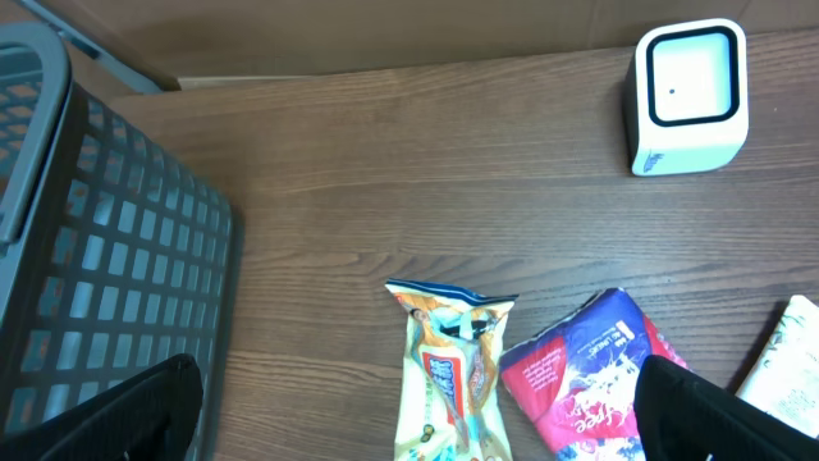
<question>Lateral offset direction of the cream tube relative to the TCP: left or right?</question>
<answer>In this image, the cream tube sits on the gripper's right.</answer>
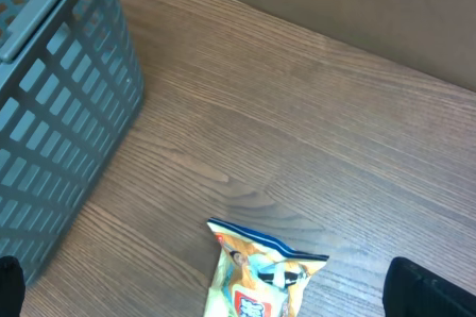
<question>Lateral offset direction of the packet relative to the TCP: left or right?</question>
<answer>In this image, the packet sits on the gripper's right.</answer>
